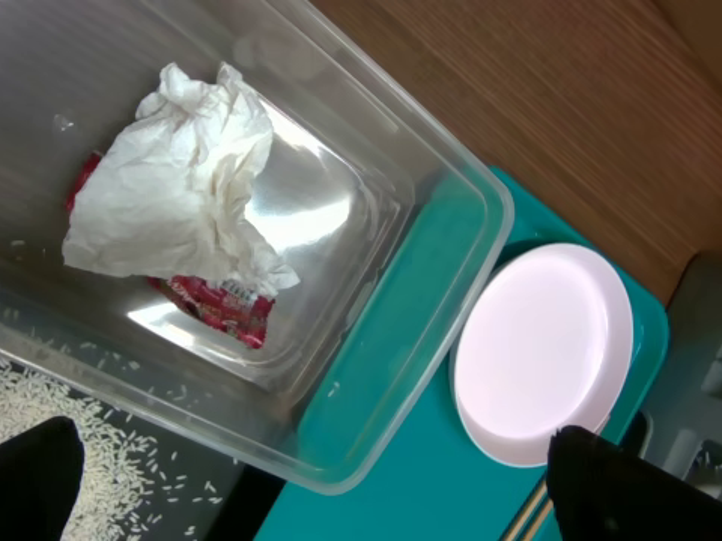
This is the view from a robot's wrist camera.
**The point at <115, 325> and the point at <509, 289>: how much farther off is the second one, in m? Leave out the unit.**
0.118

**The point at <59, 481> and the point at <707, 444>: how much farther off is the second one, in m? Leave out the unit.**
0.347

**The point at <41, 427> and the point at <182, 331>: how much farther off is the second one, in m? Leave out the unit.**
0.223

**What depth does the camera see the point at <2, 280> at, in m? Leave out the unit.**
0.256

